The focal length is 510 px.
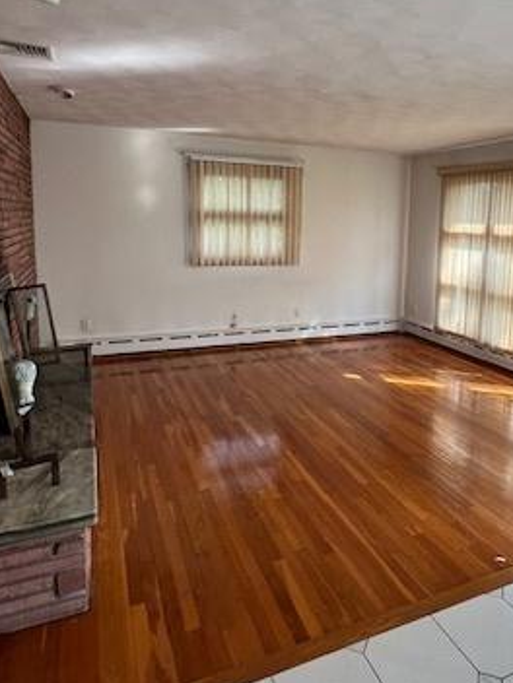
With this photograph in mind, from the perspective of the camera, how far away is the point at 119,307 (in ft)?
18.3

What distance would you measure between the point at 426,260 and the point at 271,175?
2.24 metres

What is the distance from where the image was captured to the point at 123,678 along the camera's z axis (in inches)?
74.5

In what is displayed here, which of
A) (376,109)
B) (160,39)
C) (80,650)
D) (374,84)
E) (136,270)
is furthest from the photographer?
(136,270)

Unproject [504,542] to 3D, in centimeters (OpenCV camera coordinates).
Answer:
(123, 97, 244)

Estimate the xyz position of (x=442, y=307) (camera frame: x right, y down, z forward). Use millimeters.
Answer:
(2299, -436, 5922)

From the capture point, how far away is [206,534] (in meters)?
2.64

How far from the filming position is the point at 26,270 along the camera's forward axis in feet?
14.3

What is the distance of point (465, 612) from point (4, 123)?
3.80 meters

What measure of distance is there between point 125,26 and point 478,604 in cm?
295

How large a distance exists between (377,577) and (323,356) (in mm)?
3488

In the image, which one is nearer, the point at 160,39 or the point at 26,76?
the point at 160,39

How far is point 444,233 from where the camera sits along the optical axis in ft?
18.8

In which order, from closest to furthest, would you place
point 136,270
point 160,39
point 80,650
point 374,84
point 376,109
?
point 80,650 → point 160,39 → point 374,84 → point 376,109 → point 136,270

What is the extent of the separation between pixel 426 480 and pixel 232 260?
11.4 ft

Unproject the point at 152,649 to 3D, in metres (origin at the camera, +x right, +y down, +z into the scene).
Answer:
(-0.34, 1.08, 2.00)

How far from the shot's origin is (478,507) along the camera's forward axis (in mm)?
2730

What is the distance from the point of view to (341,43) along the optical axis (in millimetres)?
2299

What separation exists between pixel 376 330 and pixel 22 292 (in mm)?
4458

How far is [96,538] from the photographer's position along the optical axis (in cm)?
268

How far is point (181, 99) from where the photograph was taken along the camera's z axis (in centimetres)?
370

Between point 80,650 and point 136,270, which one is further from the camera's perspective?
point 136,270

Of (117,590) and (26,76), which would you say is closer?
(117,590)
